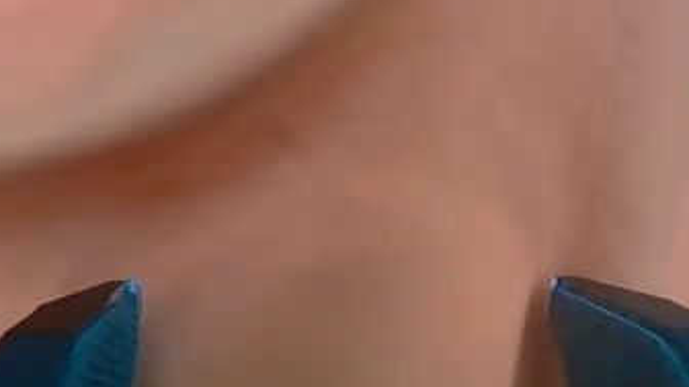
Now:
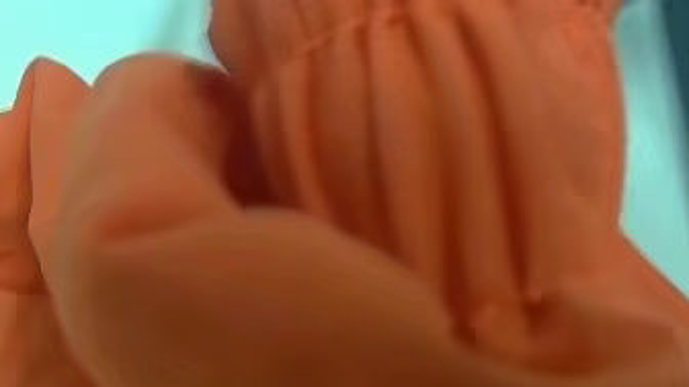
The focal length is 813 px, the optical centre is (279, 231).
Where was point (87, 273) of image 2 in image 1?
moved
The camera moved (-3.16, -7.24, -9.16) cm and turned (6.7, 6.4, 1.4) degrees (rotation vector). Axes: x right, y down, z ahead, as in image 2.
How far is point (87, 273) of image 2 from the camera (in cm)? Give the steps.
Match in image 1: it moved, so can't triangulate
Depth: about 7.7 cm
